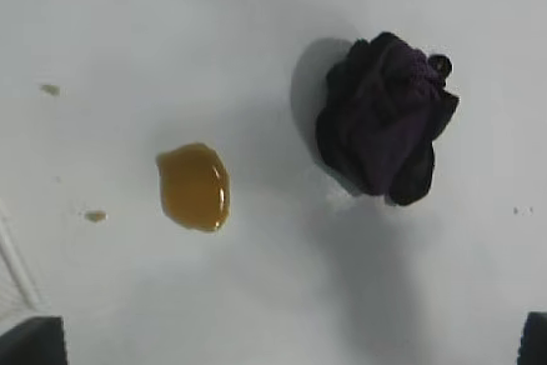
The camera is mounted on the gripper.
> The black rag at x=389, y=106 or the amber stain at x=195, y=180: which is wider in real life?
black rag
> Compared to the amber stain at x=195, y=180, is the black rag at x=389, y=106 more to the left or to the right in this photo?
right
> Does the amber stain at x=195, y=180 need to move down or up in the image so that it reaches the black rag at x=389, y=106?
up
